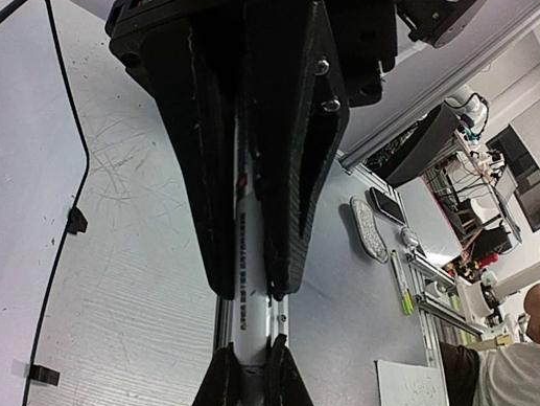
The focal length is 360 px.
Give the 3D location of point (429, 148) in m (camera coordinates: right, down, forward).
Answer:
(0.664, -0.218, 1.363)

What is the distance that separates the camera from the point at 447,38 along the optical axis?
0.36 m

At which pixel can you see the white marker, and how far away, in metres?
(252,315), 0.088 metres

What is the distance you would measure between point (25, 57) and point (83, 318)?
241mm

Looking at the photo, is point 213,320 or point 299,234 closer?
point 299,234

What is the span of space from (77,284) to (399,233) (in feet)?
2.58

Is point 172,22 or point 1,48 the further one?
point 1,48

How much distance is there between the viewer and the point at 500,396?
28.50 inches

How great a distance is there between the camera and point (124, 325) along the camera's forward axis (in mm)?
329

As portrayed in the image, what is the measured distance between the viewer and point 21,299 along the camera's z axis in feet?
0.73

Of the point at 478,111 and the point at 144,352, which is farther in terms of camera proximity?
the point at 478,111

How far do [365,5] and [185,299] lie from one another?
1.204ft

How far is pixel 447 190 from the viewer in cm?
361.3

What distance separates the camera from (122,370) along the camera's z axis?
0.30 m

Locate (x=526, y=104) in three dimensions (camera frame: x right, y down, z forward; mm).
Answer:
(4479, -1609, 4896)

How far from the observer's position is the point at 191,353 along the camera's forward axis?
365 mm

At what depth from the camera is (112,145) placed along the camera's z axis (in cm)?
43.2

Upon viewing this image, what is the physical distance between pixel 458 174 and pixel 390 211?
314.3 cm
